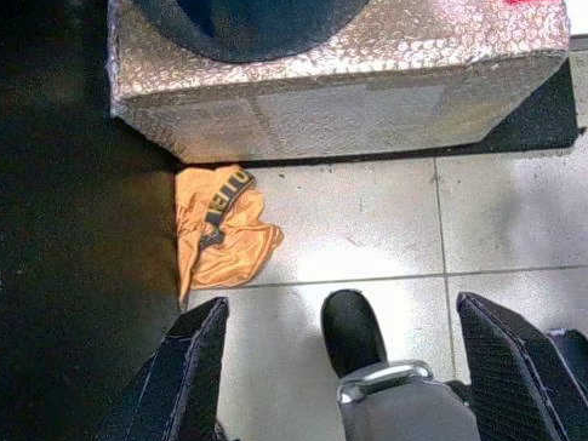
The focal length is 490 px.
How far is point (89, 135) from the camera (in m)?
0.39
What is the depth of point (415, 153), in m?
0.66
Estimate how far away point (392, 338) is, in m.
0.63
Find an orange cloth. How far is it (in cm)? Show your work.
Location: (233, 262)
Opposite edges: (177, 235), (281, 230)
Size in pixels = √((281 − 177)² + (235 − 230)²) = 104 px
Actual size ≈ 13.3 cm
Depth = focal length × actual size / size in pixels = 490 × 13.3 / 104 = 62.7 cm
